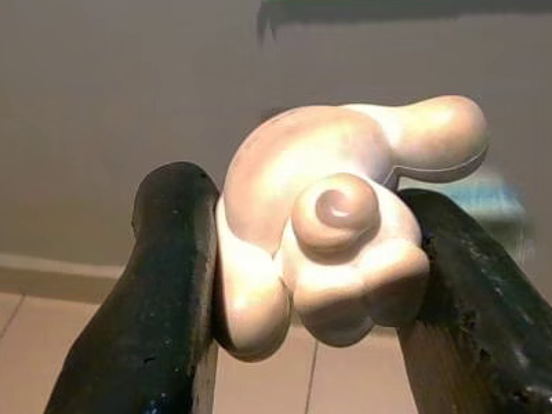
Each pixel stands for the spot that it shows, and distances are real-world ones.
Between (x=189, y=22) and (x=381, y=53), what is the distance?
0.633ft

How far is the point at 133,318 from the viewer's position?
0.064m

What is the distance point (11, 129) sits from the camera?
757 millimetres

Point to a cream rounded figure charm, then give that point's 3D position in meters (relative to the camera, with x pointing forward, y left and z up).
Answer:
(337,215), at (0.074, -0.008, -0.001)

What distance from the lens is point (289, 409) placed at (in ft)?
2.854

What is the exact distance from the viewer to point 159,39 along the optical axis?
22.87 inches

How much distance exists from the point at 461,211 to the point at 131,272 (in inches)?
1.96

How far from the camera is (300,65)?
1.860ft

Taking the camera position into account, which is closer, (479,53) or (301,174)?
(301,174)

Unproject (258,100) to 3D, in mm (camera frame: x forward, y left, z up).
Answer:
(616, 20, 118)

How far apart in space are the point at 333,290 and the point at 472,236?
21 millimetres

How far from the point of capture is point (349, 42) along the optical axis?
53.4cm

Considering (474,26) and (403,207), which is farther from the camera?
(474,26)

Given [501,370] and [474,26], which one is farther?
[474,26]

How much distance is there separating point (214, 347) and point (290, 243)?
0.018 m

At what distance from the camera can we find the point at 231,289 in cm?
8.1

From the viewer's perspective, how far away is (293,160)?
83 mm

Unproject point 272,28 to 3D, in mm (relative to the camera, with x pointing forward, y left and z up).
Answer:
(538, 4, 173)
